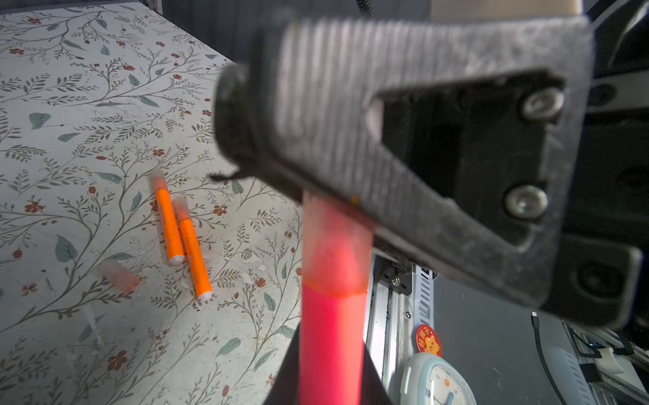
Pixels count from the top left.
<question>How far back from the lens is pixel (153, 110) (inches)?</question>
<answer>15.0</answer>
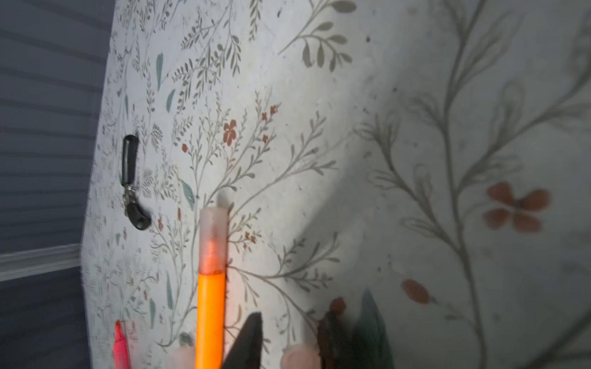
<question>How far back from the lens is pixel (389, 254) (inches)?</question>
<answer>3.1</answer>
